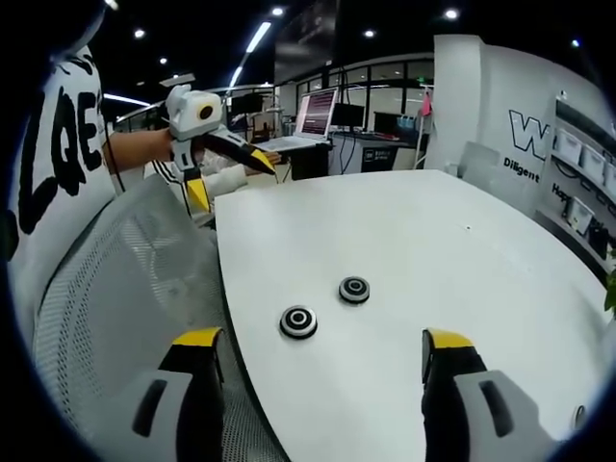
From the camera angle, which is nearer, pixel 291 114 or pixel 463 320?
pixel 463 320

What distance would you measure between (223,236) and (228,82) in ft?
17.60

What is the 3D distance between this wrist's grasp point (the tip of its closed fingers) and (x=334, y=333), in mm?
118

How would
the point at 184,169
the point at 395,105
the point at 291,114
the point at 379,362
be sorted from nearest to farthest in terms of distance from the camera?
the point at 379,362 → the point at 184,169 → the point at 395,105 → the point at 291,114

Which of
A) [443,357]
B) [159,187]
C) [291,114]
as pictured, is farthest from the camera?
[291,114]

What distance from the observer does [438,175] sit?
3.024 ft

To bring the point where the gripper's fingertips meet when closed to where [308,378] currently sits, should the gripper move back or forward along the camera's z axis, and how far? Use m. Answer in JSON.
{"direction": "forward", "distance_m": 0.052}

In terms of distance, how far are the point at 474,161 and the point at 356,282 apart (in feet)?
4.07

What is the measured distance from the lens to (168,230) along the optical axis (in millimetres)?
244

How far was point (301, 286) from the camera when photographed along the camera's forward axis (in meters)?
0.29

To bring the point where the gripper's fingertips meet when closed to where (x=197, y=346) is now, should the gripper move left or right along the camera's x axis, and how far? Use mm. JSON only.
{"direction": "left", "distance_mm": 65}

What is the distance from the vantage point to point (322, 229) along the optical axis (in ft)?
1.40

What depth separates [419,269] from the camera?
0.33m

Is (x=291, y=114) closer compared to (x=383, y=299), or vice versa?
(x=383, y=299)

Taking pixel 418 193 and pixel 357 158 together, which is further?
pixel 357 158

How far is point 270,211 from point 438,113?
2.52 m

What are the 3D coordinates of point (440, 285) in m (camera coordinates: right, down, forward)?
(0.207, 0.083, 0.290)

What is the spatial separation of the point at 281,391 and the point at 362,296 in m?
0.16

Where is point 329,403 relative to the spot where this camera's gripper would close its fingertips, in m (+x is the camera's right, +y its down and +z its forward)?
(0.009, 0.106, 0.027)

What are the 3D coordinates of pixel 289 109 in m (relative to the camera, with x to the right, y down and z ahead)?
(-0.704, -3.237, 4.441)

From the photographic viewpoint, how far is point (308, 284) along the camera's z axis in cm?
29.8

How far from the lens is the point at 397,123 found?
2.30 m

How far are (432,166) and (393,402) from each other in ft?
8.80

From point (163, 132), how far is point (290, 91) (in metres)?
5.38

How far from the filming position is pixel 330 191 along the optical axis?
0.62 meters

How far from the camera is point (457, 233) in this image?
16.92 inches

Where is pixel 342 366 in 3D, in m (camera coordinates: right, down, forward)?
(0.028, 0.143, 0.191)
